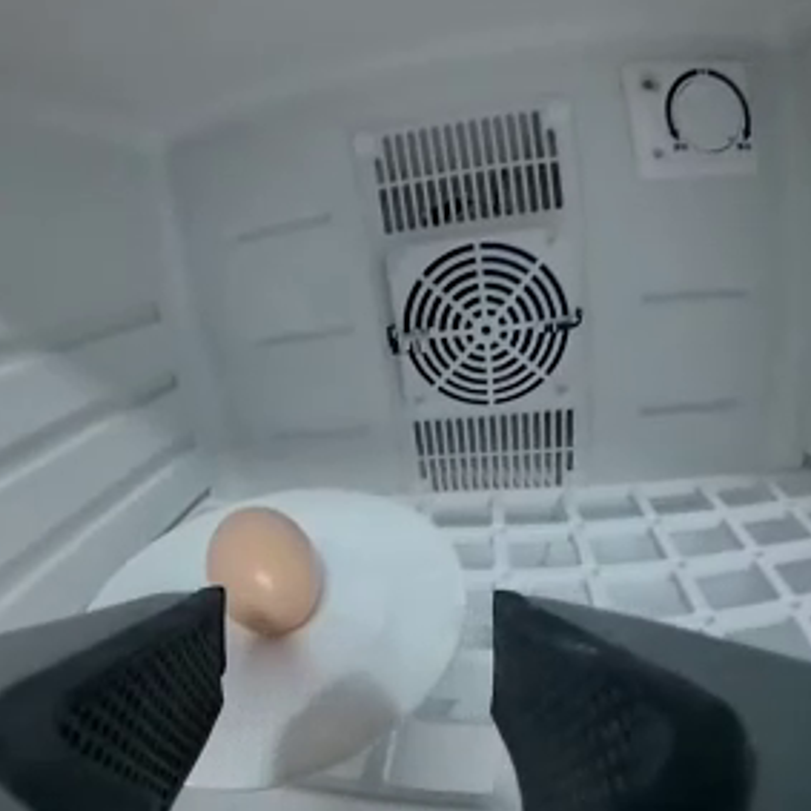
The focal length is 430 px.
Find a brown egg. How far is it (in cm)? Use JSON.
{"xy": [265, 574], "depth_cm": 13.9}
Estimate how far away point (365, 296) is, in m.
0.222
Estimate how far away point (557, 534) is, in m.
0.170
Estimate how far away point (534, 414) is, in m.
0.216
